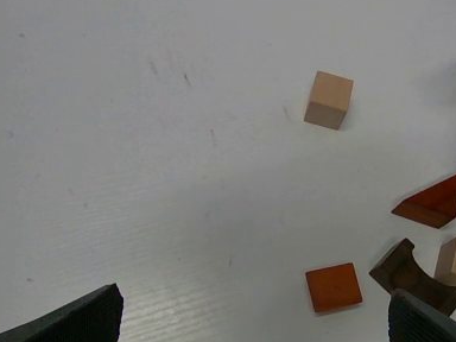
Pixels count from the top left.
**Suppose you tipped the photo onto its side so its top edge faced right. Which of the reddish-brown cube near (x=334, y=287) or the lone tan cube near (x=329, y=100) would sit nearer the left edge?**
The reddish-brown cube.

**If rows were numbered upward starting from the bottom edge, which of the reddish-brown cube near (x=334, y=287) or the lone tan cube near (x=329, y=100) would be in a higher-numbered row?**
The lone tan cube.

